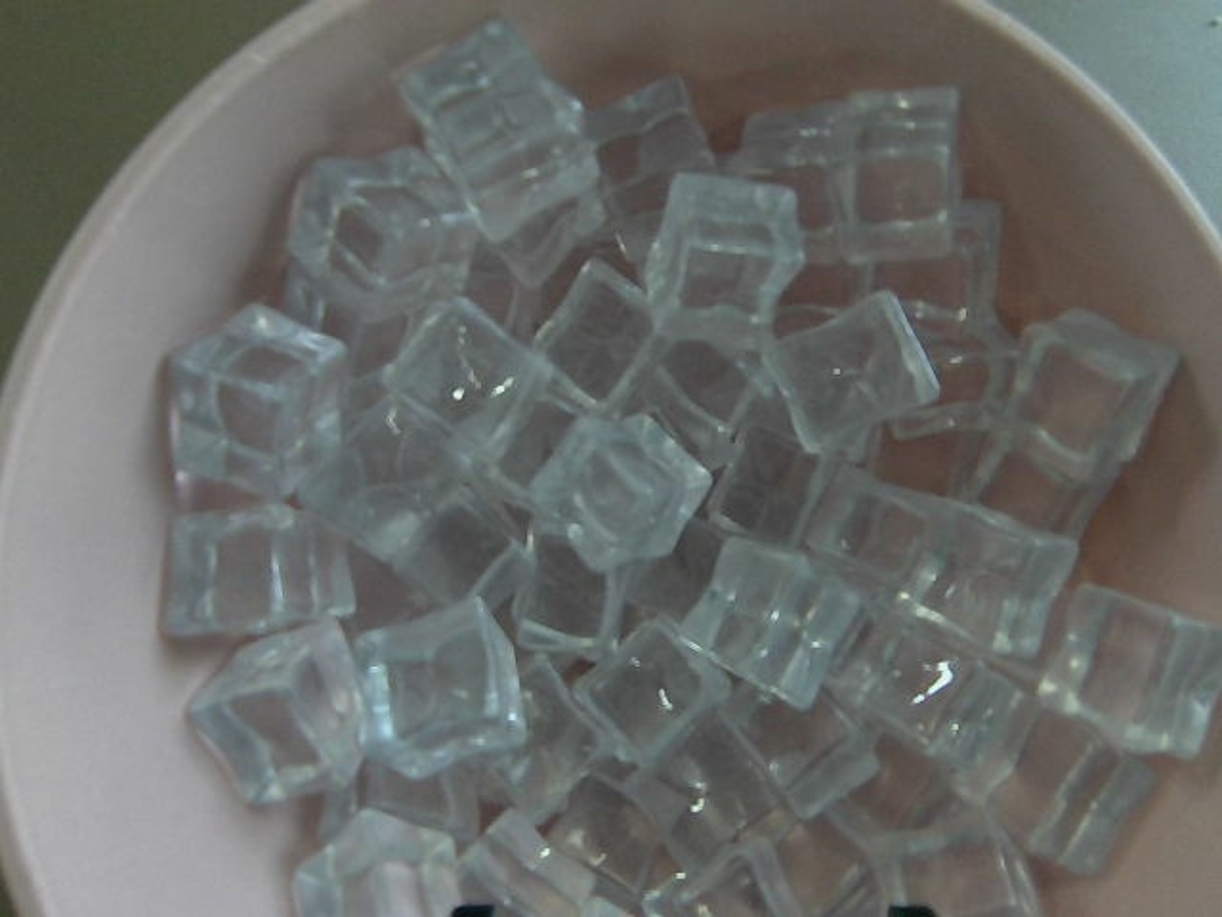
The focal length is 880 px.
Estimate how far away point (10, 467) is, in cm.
11.0
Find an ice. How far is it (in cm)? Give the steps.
Position in the image: (277, 715)
Edge pixels: (257, 641), (301, 793)
Size in pixels = sqrt((301 - 257)^2 + (793 - 641)^2) = 158 px
Physical size ≈ 2.8 cm
Depth = focal length * physical size / size in pixels = 880 * 2.8 / 158 = 15.6 cm
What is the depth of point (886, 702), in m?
0.169
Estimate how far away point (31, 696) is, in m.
0.116
